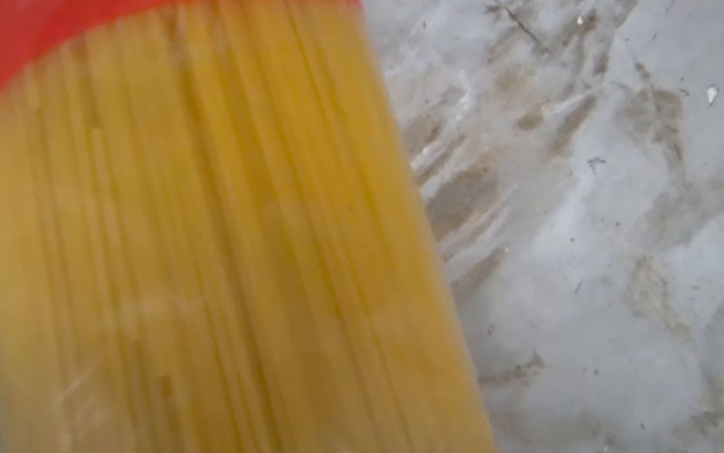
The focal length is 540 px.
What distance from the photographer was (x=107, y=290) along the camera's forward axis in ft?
0.247

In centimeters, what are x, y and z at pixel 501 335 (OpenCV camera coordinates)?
(3.0, 2.3, 11.9)

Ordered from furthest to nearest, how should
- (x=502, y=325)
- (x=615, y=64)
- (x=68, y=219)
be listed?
1. (x=615, y=64)
2. (x=502, y=325)
3. (x=68, y=219)

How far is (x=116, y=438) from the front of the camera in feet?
0.229

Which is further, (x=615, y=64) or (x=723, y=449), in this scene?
(x=615, y=64)

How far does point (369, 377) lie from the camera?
83 millimetres

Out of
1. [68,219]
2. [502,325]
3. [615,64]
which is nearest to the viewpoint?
[68,219]

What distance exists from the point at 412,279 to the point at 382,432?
2.5 cm

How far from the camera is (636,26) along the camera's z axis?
0.150 meters

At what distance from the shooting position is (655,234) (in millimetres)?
135

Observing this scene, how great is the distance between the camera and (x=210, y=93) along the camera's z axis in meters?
0.086

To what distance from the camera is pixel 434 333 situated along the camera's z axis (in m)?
0.091

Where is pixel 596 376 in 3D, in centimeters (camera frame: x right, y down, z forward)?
(5.1, 3.1, 12.2)

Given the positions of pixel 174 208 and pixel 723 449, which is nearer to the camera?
pixel 174 208

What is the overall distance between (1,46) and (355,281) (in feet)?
0.214

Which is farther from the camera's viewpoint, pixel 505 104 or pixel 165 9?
pixel 505 104

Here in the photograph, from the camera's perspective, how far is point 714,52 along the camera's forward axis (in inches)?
6.03

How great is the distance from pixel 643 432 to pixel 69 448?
0.116 metres

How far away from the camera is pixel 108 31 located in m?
0.084

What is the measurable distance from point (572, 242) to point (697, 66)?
0.056m

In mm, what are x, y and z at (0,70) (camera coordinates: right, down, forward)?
(-57, -23, 81)

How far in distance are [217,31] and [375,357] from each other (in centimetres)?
5.5

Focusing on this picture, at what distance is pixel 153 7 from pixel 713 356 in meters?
0.134
